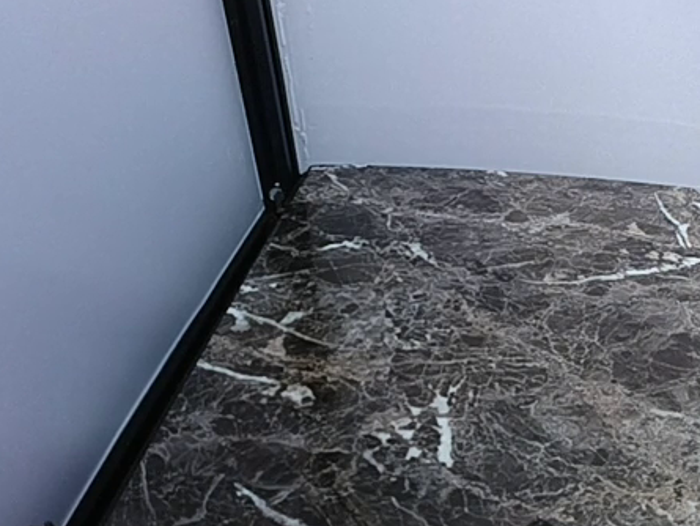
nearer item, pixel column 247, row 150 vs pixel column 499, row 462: pixel column 499, row 462
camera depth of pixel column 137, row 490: 8.3 in
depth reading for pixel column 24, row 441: 8.3 in
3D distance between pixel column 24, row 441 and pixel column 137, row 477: 2.3 in
